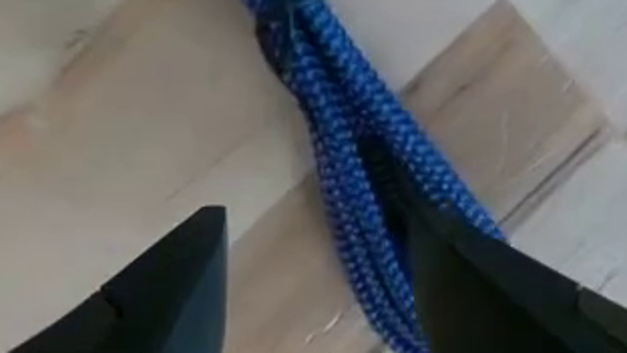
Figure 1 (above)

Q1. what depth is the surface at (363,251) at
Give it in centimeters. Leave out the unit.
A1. 13.1

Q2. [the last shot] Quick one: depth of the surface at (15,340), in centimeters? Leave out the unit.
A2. 13.8

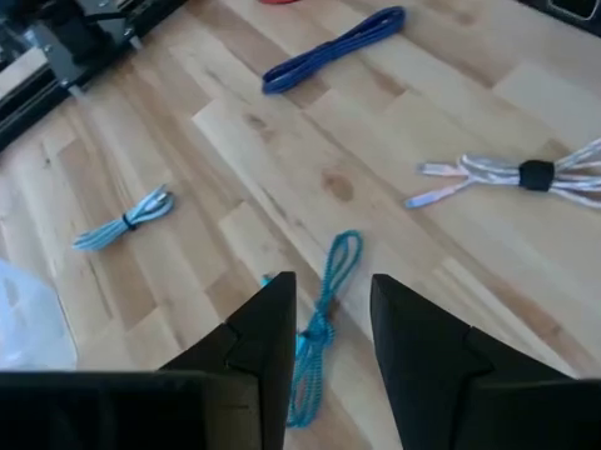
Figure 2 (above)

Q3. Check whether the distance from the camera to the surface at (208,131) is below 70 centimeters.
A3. Yes

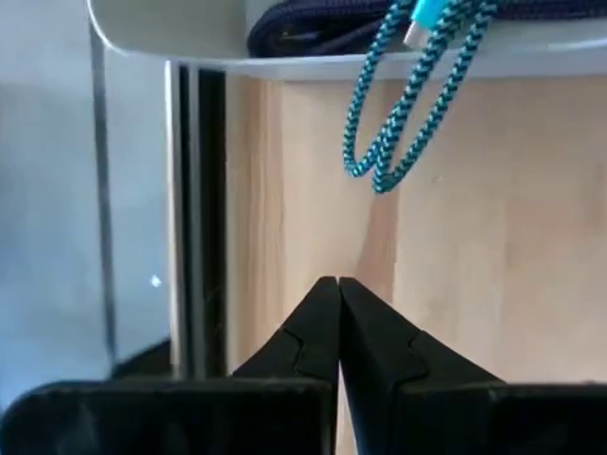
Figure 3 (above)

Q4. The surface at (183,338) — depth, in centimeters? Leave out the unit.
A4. 23.0

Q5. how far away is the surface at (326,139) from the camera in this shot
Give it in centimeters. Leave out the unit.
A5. 18.8

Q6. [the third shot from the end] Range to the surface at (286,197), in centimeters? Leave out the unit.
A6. 13.6

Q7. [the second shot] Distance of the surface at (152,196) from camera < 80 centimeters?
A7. Yes

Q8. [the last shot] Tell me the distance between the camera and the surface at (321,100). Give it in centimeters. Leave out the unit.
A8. 18.7

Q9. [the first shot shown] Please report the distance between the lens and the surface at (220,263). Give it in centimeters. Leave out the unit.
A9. 9.4

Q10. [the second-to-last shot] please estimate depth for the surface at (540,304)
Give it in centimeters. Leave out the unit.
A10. 27.4

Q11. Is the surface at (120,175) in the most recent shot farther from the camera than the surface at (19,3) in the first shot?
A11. Yes

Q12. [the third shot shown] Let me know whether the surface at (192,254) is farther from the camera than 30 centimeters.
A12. No

